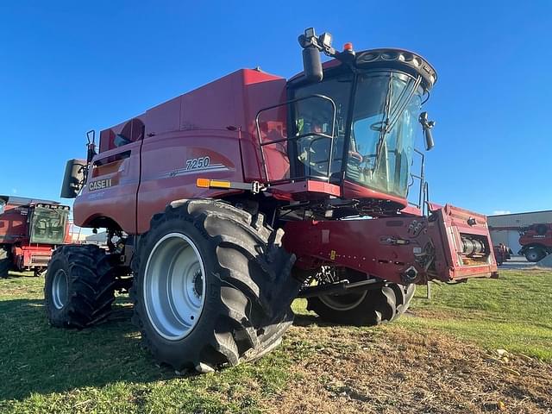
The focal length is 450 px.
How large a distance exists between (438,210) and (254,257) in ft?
5.63

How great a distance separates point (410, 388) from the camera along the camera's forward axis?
3561 mm

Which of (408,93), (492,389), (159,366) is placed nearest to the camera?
(492,389)

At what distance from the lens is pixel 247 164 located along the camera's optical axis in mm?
5082

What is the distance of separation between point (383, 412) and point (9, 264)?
61.4 ft

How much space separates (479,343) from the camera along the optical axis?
491 centimetres

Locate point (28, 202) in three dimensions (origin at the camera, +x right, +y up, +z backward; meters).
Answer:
(-10.84, 0.21, -19.81)

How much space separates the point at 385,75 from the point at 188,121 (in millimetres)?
2608

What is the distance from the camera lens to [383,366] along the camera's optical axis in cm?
408

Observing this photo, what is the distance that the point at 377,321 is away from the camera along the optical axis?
5.99m

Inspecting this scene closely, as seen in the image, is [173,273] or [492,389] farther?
[173,273]

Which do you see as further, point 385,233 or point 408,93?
point 408,93

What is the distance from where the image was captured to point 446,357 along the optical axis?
14.1 feet

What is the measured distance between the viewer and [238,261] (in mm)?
3779

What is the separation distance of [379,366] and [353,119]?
2582 millimetres

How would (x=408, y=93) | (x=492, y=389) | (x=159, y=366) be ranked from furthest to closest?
(x=408, y=93) → (x=159, y=366) → (x=492, y=389)

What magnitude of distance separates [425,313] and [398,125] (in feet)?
14.3

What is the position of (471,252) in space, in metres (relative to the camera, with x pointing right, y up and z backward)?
(2.04, -0.47, -4.72)

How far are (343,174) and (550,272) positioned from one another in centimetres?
1701

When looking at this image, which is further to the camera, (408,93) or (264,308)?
(408,93)

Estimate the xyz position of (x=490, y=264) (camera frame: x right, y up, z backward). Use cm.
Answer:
(239, -64, -504)

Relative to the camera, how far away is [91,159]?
27.4 feet

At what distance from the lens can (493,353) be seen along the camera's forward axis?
14.8ft
